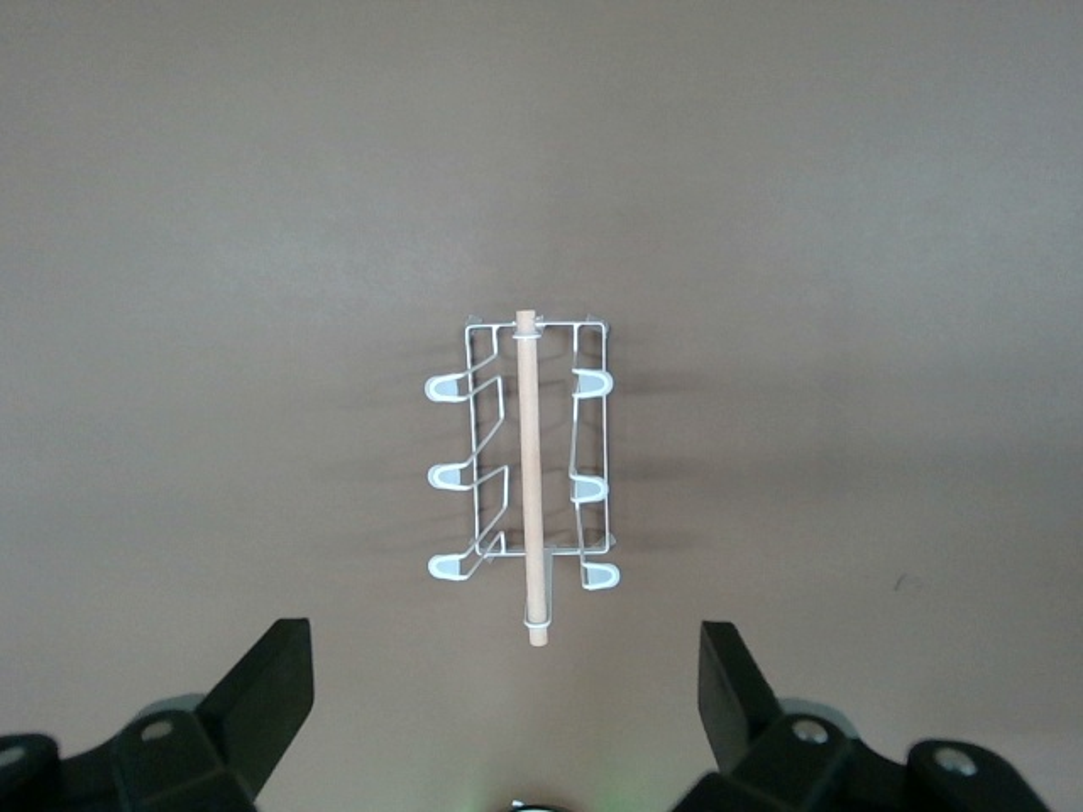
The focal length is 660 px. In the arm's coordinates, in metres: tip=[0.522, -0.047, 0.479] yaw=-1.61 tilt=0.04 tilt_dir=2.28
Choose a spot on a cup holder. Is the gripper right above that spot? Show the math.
Cup holder: pixel (527, 482)
Going straight down, the gripper lands at: (552, 418)
Offset right in the image ~ -0.015 m
Offset up in the image ~ -0.025 m
Image right, in the arm's axes = (cos(yaw), sin(yaw)) = (cos(-1.61), sin(-1.61)) = (-0.039, -0.999)
Image up, in the arm's axes = (-sin(yaw), cos(yaw)) = (0.999, -0.039)
Move = offset right * image right + offset up * image up = -0.015 * (-0.039, -0.999) + (-0.025) * (0.999, -0.039) = (-0.024, 0.016) m
New position = tip + move = (0.522, -0.047) + (-0.024, 0.016) = (0.498, -0.031) m
Length of the move = sqrt((-0.024)**2 + 0.016**2) = 0.029 m
Lined up (within 0.02 m)? 0.029 >= 0.02, so no
